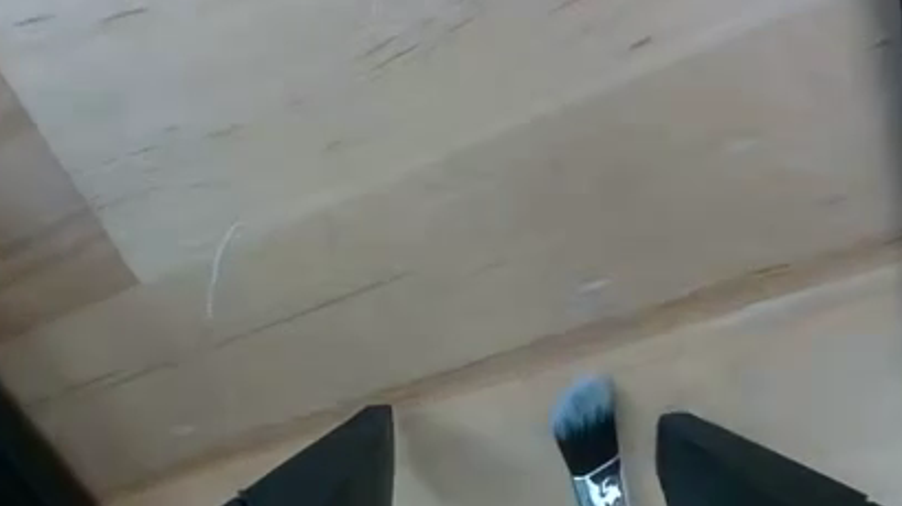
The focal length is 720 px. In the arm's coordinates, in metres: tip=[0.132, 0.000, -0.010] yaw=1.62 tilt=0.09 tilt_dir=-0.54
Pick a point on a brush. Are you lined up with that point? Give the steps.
Brush: at (584, 414)
Going straight down, the gripper lands at: (531, 438)
Gap right in the image ~ 0.008 m
Gap up in the image ~ 0.006 m
Image right, in the arm's axes = (cos(yaw), sin(yaw)) = (cos(1.62), sin(1.62)) = (-0.049, 0.999)
Image up, in the arm's axes = (-sin(yaw), cos(yaw)) = (-0.999, -0.049)
Move = gap right * image right + gap up * image up = 0.008 * (-0.049, 0.999) + 0.006 * (-0.999, -0.049) = (-0.006, 0.008) m
Target = tip + move = (0.132, 0.000) + (-0.006, 0.008) = (0.126, 0.008) m
Length of the move = sqrt((-0.006)**2 + 0.008**2) = 0.010 m
Lined up (within 0.02 m)? 0.010 < 0.02, so yes
